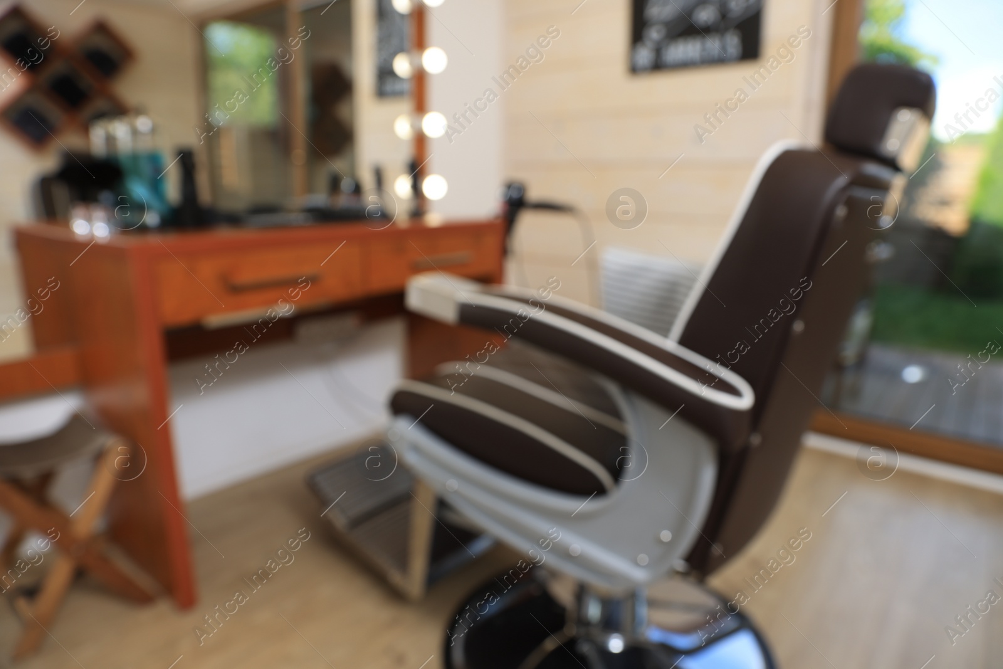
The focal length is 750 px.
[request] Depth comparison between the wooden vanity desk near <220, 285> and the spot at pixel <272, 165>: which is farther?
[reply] The spot at pixel <272, 165> is farther.
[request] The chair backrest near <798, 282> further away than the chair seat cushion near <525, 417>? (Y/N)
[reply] N.
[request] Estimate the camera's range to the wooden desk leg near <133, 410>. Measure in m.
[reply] Roughly 1.563 m.
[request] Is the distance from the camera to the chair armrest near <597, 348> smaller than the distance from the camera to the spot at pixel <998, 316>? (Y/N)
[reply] Y.
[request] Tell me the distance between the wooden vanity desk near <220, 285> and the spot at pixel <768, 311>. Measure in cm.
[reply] Roughly 108.9 cm.
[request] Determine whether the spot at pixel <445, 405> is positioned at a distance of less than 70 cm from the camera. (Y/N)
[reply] N.
